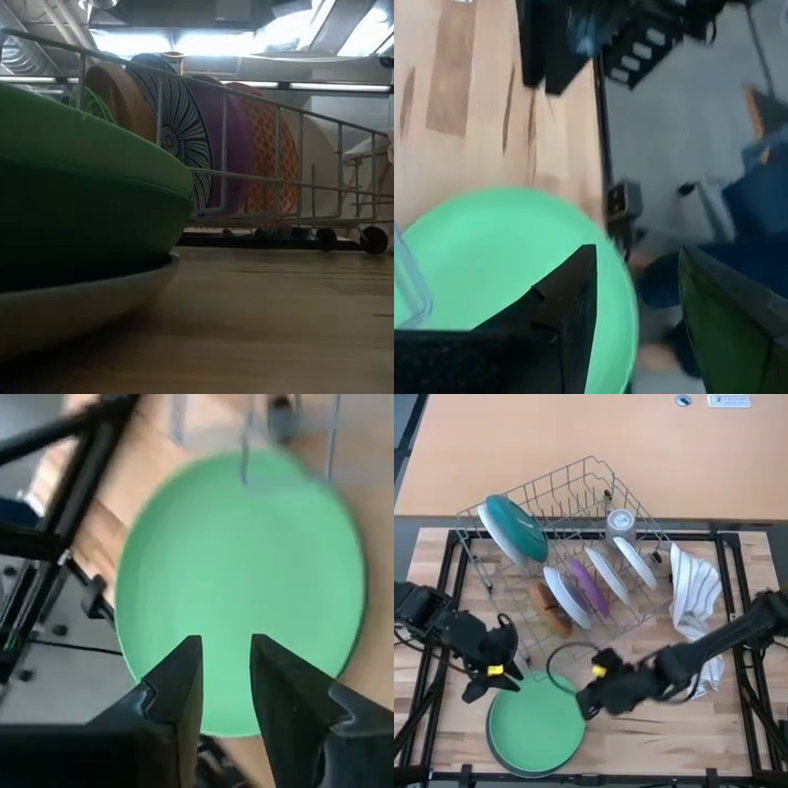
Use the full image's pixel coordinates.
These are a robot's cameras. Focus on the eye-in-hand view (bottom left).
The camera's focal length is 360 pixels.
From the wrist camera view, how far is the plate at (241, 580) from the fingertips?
24.5 centimetres

